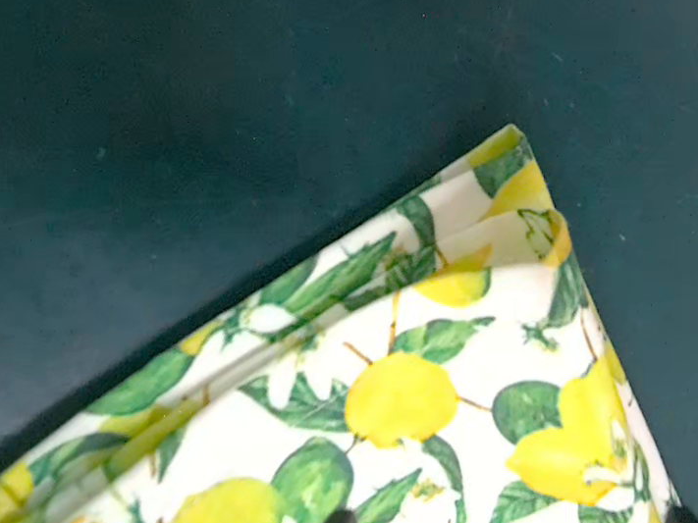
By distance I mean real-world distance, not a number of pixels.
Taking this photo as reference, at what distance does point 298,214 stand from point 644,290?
94 mm

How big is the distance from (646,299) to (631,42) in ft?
0.21

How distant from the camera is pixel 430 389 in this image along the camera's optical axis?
14.8cm

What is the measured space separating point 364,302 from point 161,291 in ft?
0.12

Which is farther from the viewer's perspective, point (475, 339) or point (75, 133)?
point (475, 339)

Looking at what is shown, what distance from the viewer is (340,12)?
5.11 inches

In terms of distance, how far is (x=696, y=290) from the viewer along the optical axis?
0.565 ft

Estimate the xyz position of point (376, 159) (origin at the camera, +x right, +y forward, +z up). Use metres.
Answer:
(0.006, 0.140, 0.020)

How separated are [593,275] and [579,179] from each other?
25mm

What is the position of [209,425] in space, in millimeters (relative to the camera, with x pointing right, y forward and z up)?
(-25, 140, -29)

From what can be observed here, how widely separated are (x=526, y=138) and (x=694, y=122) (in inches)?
2.19

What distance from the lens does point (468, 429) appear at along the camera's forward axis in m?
0.15

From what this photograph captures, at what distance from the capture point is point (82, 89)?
0.12 metres

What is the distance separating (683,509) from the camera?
8.9cm

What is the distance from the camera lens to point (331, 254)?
13.9cm

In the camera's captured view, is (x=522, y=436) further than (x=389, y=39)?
Yes

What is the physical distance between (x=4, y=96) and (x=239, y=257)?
45 mm

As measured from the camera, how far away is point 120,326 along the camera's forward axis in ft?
0.45

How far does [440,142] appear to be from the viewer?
0.466 feet

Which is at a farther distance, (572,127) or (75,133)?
(572,127)

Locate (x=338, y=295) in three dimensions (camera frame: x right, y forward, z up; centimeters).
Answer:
(-0.1, 14.0, -0.6)
